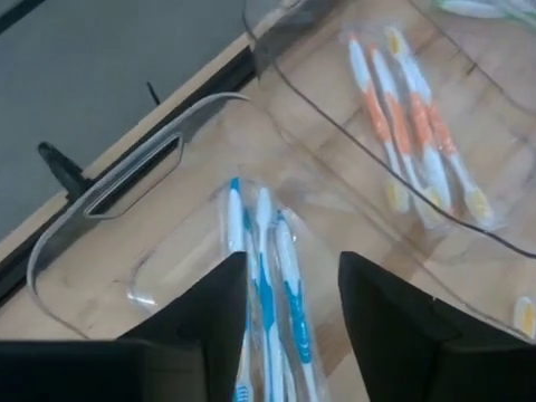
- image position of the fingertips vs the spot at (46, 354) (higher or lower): higher
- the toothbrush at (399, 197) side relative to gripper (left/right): right
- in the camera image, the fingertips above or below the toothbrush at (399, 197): below
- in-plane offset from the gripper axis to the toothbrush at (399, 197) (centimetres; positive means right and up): (10, -4)
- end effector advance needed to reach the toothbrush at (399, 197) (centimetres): 19
